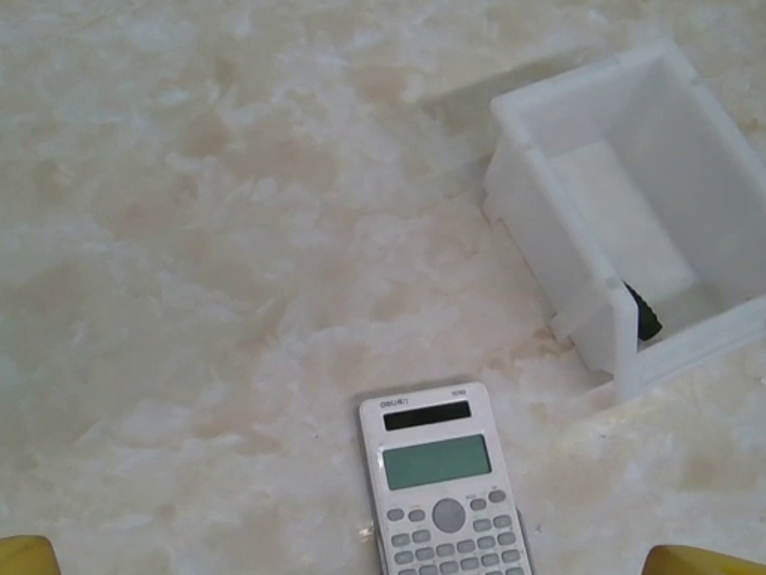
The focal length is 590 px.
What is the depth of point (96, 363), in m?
0.364
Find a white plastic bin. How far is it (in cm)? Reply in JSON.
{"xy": [624, 179], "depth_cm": 40.5}
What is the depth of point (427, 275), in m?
0.384
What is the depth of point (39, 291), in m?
0.377
